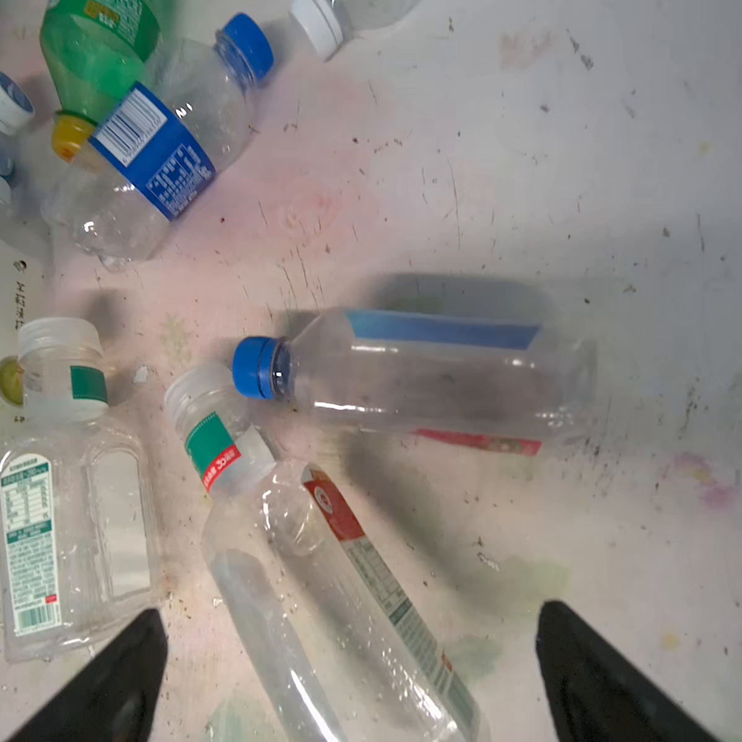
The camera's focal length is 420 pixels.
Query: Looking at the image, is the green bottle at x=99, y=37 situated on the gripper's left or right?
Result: left
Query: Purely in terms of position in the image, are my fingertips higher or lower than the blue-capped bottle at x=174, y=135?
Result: lower
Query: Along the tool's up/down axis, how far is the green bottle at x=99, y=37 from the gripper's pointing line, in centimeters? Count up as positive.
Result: 14.9
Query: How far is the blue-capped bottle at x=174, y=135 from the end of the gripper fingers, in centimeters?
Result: 24.3
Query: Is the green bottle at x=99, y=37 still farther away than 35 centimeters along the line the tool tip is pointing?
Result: no
